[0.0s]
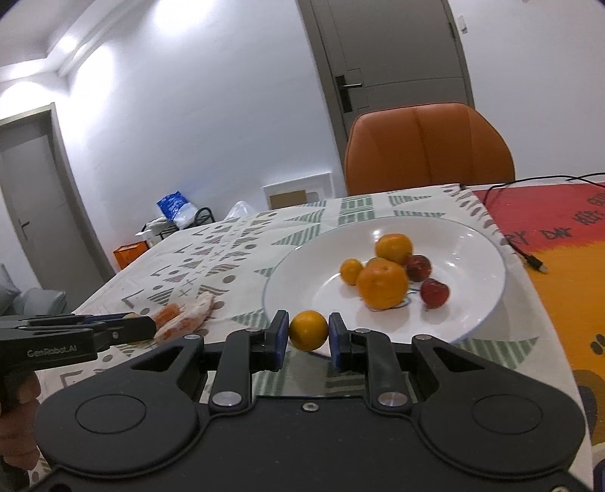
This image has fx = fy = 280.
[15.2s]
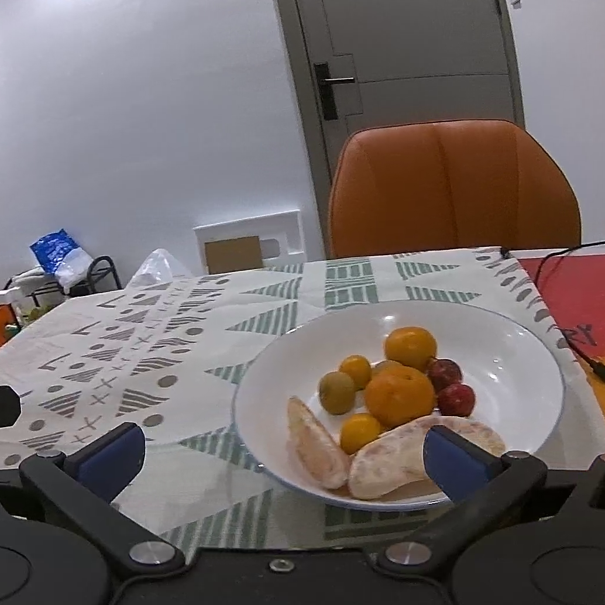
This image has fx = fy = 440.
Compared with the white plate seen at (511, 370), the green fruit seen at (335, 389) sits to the left in the photo.
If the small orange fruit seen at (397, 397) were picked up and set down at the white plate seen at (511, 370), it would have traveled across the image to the right.
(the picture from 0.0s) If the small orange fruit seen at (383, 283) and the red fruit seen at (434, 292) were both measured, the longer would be the small orange fruit.
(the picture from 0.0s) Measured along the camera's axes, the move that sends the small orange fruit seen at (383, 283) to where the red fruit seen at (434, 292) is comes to 4 cm right, 1 cm down and 1 cm back.
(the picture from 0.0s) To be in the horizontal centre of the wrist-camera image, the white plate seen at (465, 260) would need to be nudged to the left.
